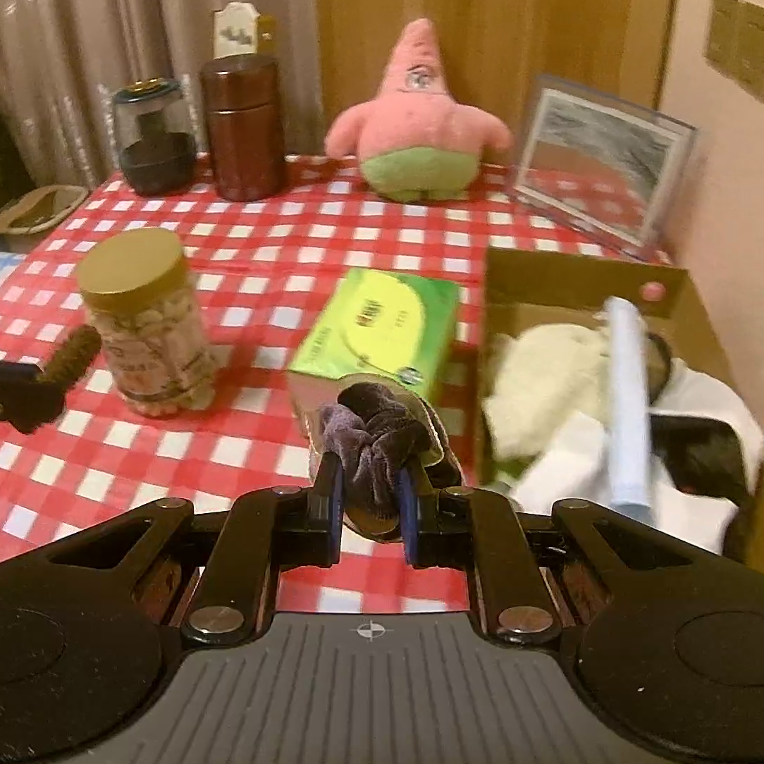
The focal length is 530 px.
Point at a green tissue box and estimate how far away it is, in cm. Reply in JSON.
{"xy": [380, 325], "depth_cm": 38.7}
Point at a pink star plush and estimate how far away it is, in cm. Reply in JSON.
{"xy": [419, 130], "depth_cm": 61.4}
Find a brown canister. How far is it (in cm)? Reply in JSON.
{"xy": [241, 127], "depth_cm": 65.0}
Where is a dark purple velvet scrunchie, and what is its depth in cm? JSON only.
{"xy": [371, 434], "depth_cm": 13.9}
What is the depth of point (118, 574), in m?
0.067
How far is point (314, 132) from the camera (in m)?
1.667
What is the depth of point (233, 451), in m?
0.411
